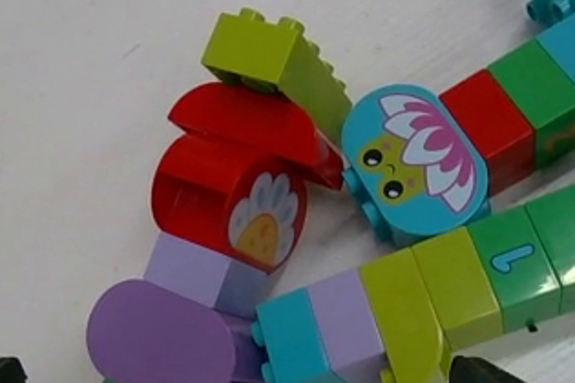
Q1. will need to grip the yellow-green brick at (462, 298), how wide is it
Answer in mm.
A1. 19 mm

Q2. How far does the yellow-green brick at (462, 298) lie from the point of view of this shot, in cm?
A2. 22.8 cm

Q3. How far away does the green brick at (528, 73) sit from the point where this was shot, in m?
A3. 0.245 m

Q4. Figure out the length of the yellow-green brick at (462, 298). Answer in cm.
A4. 3.8 cm

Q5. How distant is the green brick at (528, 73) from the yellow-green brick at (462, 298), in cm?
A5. 8.4 cm

